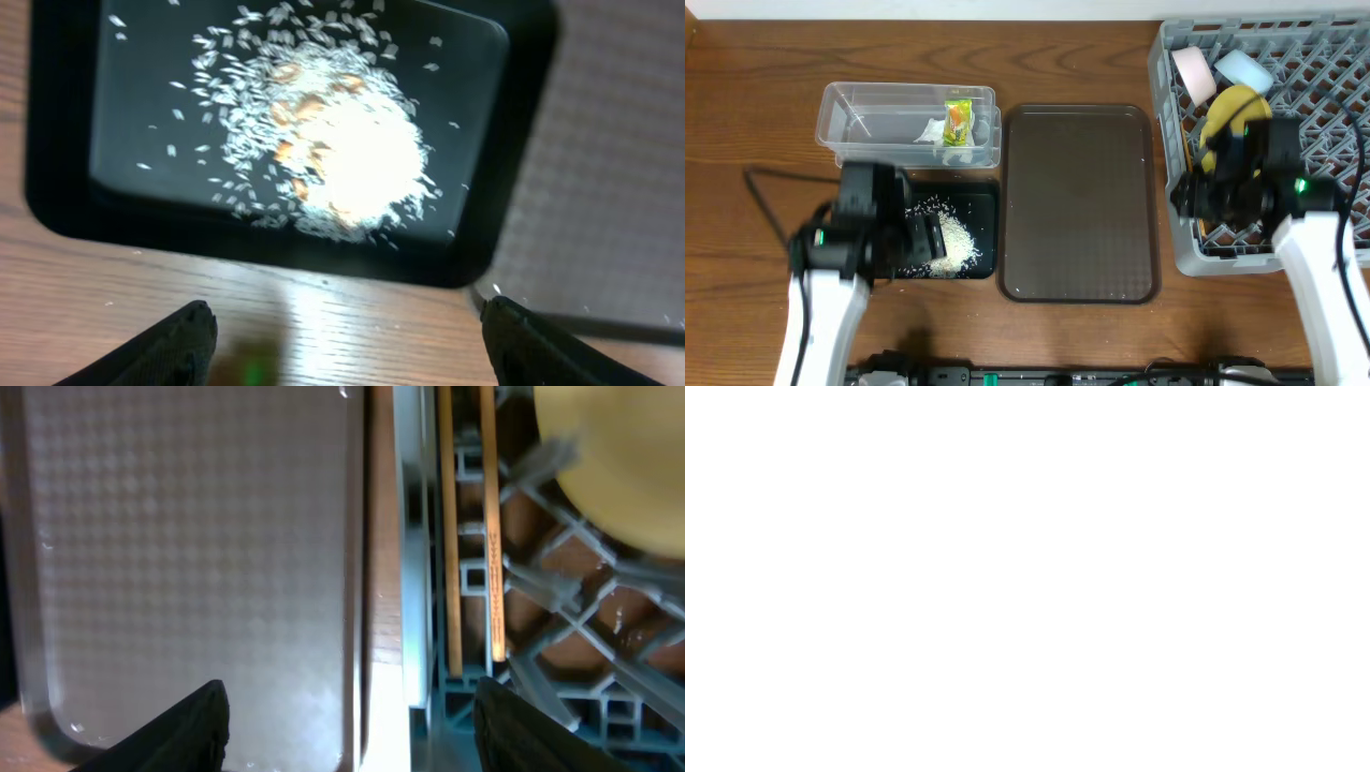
### Depth check: is the spot at (450, 599) in front of the large brown serving tray at (182, 547) from the camera's point of view?
Yes.

### Has the spot at (275, 670) got more than 63 cm of space between it and the camera?
No.

### Depth to the spot at (486, 643), please.
21.0 cm.

### How far off is the grey dishwasher rack at (419, 604) from whoever took this picture?
13.1 cm.

### Tell me how far into the scene the spot at (528, 536) sits, measured from the camera.
20.5 cm.

### Figure out whether the spot at (127, 686) or the spot at (329, 635) is nearer the camera.
The spot at (329, 635).

### Less than 54 cm between the lens and the spot at (180, 436)?
Yes.

